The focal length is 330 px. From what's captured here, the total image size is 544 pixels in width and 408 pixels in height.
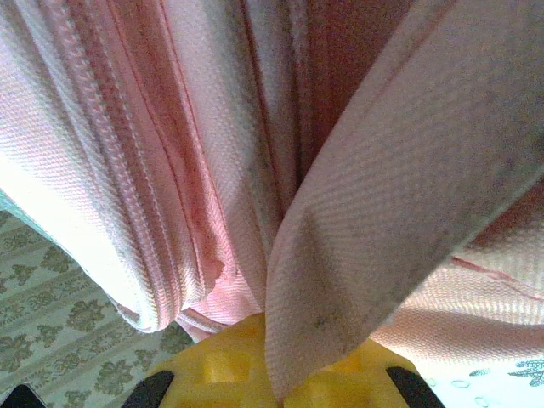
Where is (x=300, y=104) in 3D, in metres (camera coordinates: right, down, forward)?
(0.005, -0.020, 0.069)

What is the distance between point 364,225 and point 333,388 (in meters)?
0.030

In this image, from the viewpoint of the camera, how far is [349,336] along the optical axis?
0.062 meters

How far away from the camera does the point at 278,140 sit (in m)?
0.070

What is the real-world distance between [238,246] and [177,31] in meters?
0.051

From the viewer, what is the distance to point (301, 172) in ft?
0.251

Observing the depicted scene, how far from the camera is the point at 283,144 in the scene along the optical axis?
0.232ft

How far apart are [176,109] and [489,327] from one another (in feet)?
0.331

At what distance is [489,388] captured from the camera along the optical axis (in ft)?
0.533

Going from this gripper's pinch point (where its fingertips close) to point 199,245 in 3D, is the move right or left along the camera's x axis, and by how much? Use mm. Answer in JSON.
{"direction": "left", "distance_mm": 21}

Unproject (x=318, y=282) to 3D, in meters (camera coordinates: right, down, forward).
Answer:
(0.009, 0.015, 0.065)

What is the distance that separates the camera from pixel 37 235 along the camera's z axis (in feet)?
2.403

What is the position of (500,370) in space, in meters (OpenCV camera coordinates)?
(0.106, 0.078, 0.154)

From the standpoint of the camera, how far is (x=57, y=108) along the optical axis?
6.3 centimetres

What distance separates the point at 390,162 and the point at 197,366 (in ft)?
0.172

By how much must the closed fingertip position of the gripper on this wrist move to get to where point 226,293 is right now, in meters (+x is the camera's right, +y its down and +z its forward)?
(-0.016, -0.008, 0.010)

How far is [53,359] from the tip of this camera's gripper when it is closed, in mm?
753

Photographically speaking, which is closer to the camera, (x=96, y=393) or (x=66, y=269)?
(x=96, y=393)

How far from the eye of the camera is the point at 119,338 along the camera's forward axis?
70.1cm

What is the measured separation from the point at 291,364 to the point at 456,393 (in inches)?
6.67

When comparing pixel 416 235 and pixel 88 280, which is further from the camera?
pixel 88 280

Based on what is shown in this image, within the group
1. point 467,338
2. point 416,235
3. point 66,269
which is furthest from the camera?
point 66,269

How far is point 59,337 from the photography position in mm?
664

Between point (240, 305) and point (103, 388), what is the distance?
28.48 inches

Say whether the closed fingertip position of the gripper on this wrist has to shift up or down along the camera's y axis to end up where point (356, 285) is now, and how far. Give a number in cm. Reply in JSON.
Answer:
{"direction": "up", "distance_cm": 2.1}

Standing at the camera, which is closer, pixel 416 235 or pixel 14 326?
pixel 416 235

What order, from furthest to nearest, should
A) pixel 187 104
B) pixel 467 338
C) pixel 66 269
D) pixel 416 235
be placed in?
pixel 66 269 → pixel 467 338 → pixel 187 104 → pixel 416 235
